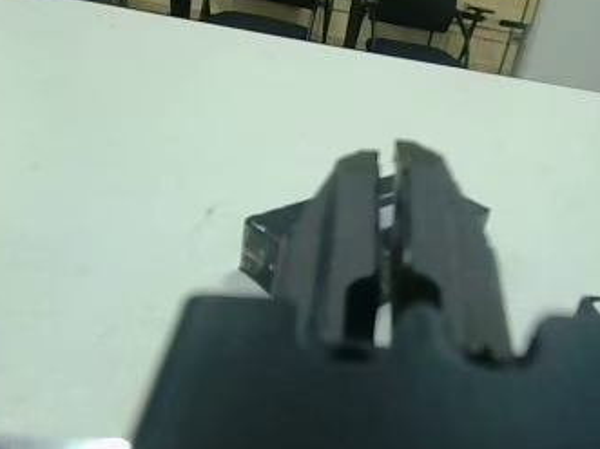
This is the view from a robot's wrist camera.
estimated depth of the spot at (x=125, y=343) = 189 millimetres
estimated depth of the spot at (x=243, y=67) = 500 millimetres
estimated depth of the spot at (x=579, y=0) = 2623 millimetres
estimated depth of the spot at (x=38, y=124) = 329 millimetres
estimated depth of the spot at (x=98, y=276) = 217 millimetres
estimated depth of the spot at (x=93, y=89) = 390 millimetres
